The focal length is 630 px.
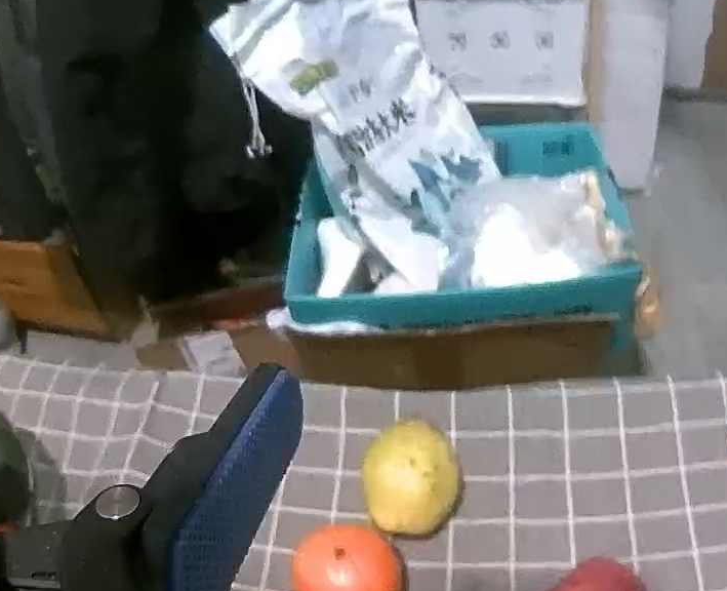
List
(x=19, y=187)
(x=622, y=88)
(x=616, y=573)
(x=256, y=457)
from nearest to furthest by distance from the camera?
(x=256, y=457), (x=616, y=573), (x=19, y=187), (x=622, y=88)

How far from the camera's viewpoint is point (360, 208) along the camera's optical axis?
65.2 centimetres

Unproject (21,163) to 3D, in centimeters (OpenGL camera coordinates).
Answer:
(-45.9, 14.9, -73.3)

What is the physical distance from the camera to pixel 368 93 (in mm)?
639

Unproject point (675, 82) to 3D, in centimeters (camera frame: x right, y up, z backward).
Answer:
(81.7, 56.3, -146.6)

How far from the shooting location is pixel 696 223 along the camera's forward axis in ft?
3.681

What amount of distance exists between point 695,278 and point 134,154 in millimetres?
928

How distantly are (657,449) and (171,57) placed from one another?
2.025ft

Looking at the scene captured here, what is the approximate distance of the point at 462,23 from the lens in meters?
0.708

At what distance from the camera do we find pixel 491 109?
0.780 m

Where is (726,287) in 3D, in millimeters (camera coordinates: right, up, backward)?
(633, 0, -986)

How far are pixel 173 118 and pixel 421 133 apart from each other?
300 millimetres

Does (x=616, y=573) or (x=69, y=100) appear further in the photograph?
(x=69, y=100)

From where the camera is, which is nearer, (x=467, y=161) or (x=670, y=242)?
(x=467, y=161)

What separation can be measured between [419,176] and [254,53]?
208 mm

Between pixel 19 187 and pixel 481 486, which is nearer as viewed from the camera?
pixel 481 486

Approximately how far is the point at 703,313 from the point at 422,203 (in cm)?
62.0

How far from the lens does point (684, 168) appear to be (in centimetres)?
126.1

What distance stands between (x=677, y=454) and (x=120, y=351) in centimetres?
95.1

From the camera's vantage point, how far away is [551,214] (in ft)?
1.928

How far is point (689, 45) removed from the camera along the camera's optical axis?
1.385 meters

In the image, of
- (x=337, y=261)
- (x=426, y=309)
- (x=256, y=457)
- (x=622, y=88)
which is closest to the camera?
(x=256, y=457)

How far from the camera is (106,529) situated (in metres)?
0.078
